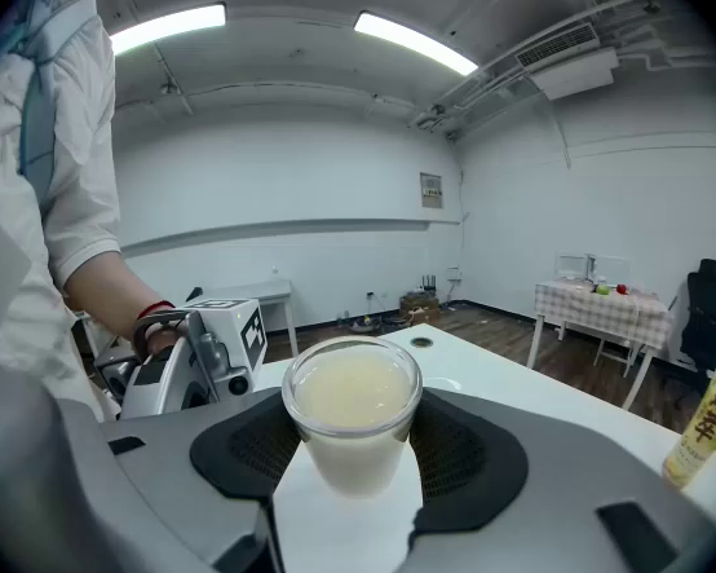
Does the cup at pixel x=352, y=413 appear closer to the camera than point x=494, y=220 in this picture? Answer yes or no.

yes

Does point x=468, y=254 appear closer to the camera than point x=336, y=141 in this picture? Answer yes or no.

no

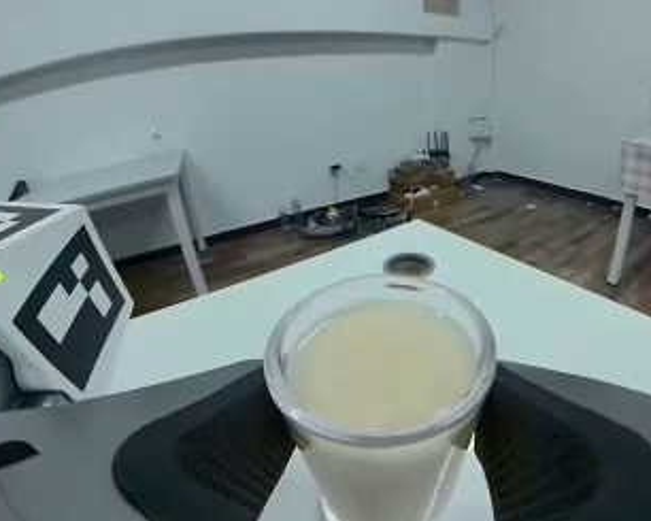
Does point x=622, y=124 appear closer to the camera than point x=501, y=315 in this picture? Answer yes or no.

no

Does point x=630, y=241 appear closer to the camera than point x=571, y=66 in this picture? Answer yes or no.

yes

